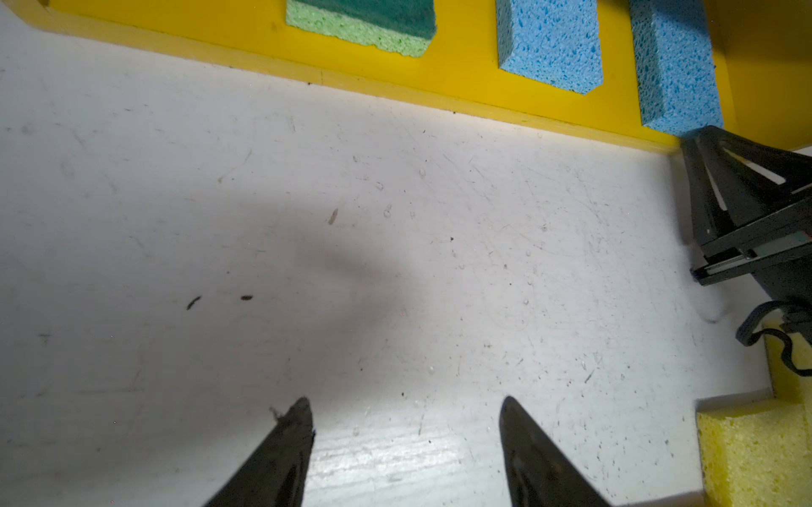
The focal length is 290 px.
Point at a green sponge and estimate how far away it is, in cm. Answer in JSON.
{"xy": [393, 25], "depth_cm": 13.7}
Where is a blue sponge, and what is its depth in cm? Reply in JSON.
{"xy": [545, 30], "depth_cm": 17.7}
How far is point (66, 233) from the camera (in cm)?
10.9
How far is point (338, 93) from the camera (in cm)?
15.3
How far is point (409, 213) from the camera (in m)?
0.16
